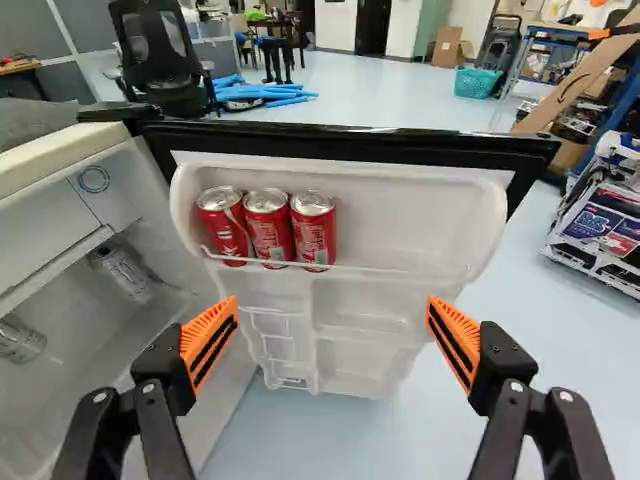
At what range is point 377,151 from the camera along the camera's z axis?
0.863 ft

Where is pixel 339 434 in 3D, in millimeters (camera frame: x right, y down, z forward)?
(27, 533, 679)

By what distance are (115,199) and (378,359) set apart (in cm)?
61.4

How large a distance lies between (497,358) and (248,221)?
10.30 inches

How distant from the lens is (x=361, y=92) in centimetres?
346.9

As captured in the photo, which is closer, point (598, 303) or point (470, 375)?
point (470, 375)

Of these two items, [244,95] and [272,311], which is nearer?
[272,311]

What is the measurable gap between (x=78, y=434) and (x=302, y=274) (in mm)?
261

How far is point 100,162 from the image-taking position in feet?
1.087

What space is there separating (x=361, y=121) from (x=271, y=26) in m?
3.549

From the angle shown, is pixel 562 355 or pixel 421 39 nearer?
pixel 562 355

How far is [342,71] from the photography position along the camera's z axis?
4.469 meters

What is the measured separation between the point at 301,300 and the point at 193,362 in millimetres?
267

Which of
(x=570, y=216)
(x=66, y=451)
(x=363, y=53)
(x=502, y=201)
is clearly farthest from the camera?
(x=363, y=53)

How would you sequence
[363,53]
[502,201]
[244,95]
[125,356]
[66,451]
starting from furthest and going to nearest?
[363,53]
[244,95]
[125,356]
[502,201]
[66,451]

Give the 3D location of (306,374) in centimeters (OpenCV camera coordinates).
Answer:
(-6.4, 34.3, 64.7)

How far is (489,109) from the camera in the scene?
2961mm

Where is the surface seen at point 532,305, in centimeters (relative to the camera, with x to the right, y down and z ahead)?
(89.4, 25.3, 104.4)

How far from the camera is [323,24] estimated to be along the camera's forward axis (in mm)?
5823

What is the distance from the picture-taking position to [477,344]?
0.125m

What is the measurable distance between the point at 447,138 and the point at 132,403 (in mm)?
313

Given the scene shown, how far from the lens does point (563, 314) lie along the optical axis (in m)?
1.010

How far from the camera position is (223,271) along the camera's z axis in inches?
13.93
